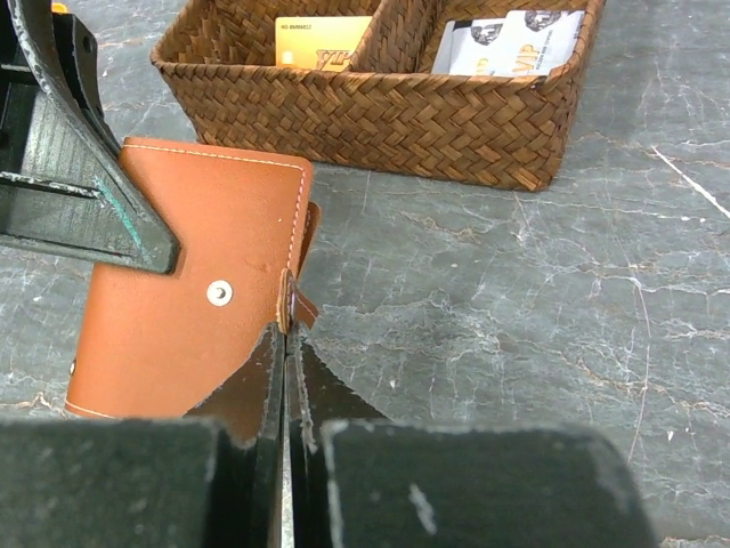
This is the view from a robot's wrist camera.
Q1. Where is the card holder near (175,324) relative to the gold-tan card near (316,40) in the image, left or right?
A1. left

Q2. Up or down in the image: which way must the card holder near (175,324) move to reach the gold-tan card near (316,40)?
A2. up

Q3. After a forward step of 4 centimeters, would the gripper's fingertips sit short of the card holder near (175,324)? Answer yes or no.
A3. No

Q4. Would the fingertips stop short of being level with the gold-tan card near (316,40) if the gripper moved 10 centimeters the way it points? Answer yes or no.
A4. Yes

